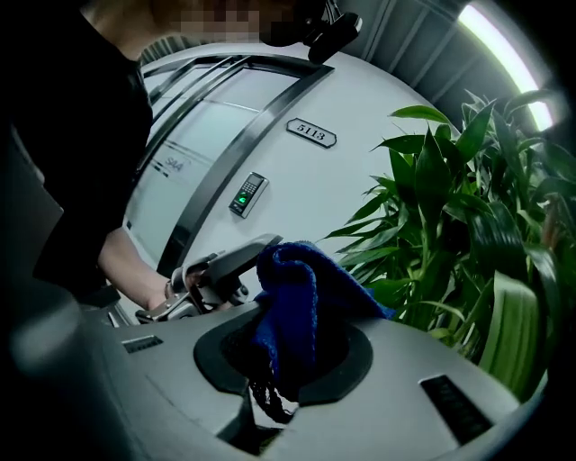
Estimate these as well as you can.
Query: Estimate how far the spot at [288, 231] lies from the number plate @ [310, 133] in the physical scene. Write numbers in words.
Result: Nineteen inches.
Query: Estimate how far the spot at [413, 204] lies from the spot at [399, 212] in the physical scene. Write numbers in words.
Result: Two inches.
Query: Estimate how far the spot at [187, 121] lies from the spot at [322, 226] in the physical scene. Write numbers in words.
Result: Forty-six inches.
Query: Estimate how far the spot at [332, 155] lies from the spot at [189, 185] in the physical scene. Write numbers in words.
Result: Twenty-nine inches.
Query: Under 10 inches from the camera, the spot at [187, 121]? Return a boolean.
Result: False
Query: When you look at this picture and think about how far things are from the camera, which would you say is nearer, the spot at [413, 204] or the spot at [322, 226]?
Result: The spot at [413, 204].
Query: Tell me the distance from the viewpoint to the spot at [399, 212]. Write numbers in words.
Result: Eleven inches.
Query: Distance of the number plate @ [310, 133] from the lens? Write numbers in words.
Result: Twenty-three inches.
